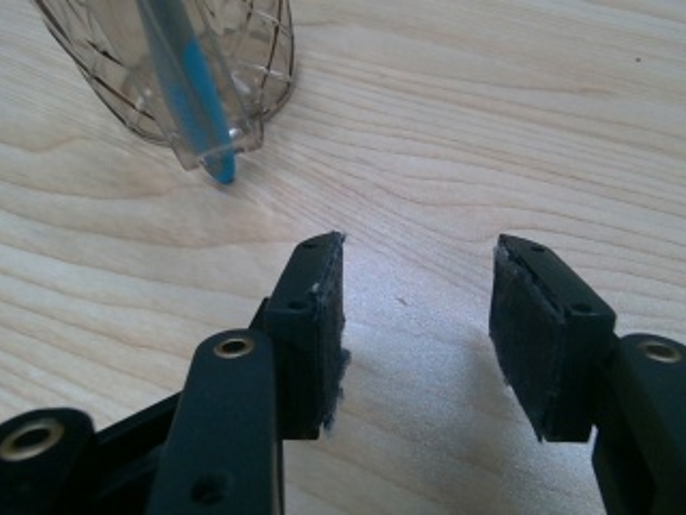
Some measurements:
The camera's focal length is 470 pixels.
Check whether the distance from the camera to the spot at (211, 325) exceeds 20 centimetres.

No.

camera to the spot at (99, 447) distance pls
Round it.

6 centimetres.

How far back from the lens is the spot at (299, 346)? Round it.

7 centimetres.

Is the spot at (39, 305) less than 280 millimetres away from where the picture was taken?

Yes.

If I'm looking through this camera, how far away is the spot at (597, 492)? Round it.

9 centimetres.

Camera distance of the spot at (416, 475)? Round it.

10 centimetres.

